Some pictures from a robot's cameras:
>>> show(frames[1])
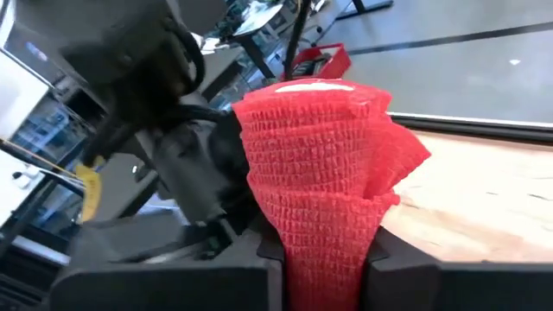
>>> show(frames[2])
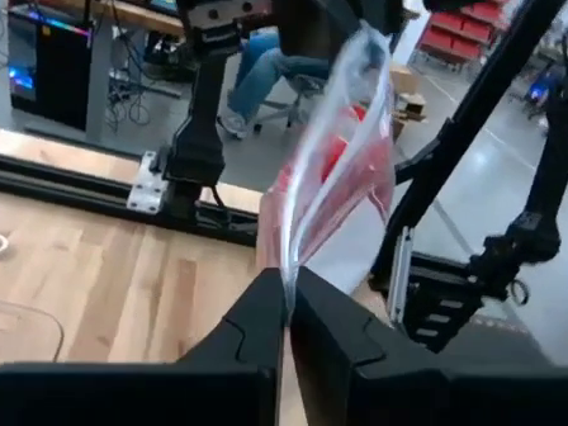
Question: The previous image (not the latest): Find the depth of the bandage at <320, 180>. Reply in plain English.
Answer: Looking through the camera, the bandage at <320, 180> is about 7 centimeters away.

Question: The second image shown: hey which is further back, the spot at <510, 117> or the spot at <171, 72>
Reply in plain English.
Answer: Between the spot at <510, 117> and the spot at <171, 72>, the greater distance from the camera belongs to the spot at <510, 117>.

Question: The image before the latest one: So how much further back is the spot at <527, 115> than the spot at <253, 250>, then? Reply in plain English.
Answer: The difference in camera distance, the spot at <527, 115> minus the spot at <253, 250>, is 126 centimeters.

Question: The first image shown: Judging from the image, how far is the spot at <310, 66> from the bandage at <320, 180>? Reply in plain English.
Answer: The bandage at <320, 180> lies at a distance from the spot at <310, 66> of about 284 centimeters.

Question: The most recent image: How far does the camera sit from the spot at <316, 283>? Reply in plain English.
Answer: The camera is separated from the spot at <316, 283> by 9 centimeters.

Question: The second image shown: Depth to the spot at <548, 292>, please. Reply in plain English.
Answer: The z-distance from the camera to the spot at <548, 292> is 249 centimeters.

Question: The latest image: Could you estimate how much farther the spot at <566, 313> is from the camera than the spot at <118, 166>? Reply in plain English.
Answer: The distance from the camera to the spot at <566, 313> minus the distance to the spot at <118, 166> comes out to 163 centimeters.

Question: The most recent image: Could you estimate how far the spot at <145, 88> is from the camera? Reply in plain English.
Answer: The depth of the spot at <145, 88> is 279 centimeters.

